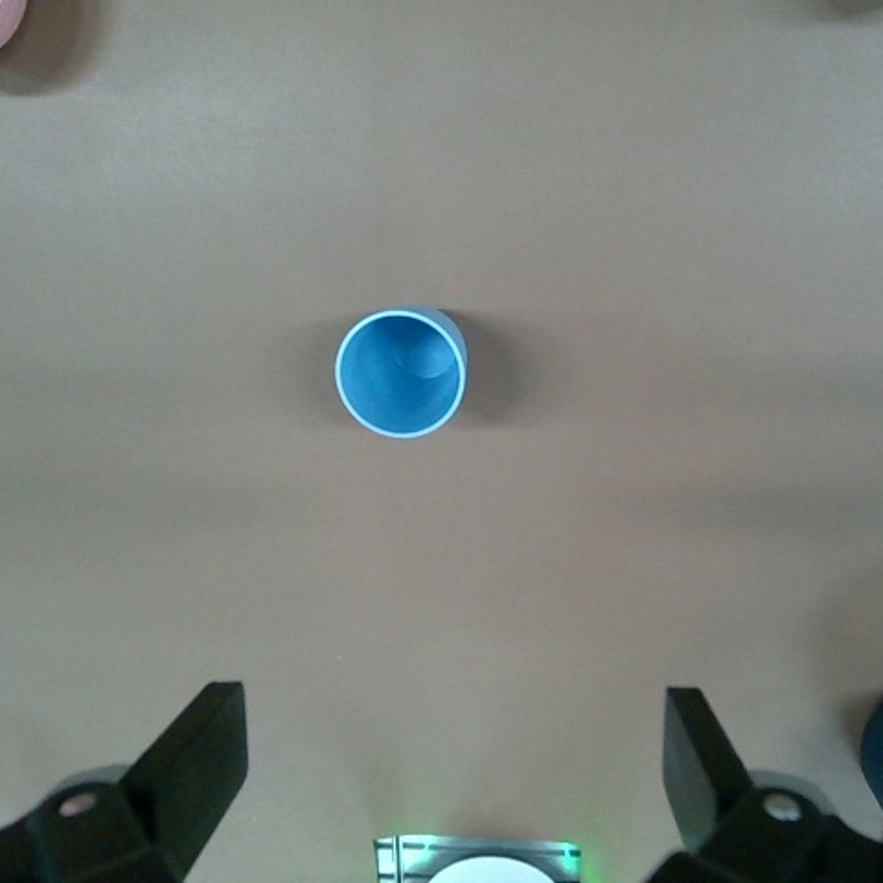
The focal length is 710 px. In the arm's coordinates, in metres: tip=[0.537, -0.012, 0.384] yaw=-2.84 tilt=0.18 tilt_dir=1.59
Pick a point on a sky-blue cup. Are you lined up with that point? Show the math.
Sky-blue cup: at (403, 357)
Going straight down, the gripper lands at: (513, 379)
Error right in the image ≈ -0.082 m
Error up in the image ≈ 0.017 m
Image right, in the arm's axes = (cos(yaw), sin(yaw)) = (cos(-2.84), sin(-2.84)) = (-0.955, -0.297)
Image up, in the arm's axes = (-sin(yaw), cos(yaw)) = (0.297, -0.955)
Move = error right · image right + error up · image up = -0.082 · (-0.955, -0.297) + 0.017 · (0.297, -0.955) = (0.083, 0.008) m
New position = tip + move = (0.537, -0.012) + (0.083, 0.008) = (0.620, -0.004) m
Distance to move = √(0.083² + 0.008²) = 0.083 m
Lined up (within 0.02 m)? 0.083 ≥ 0.02, so no
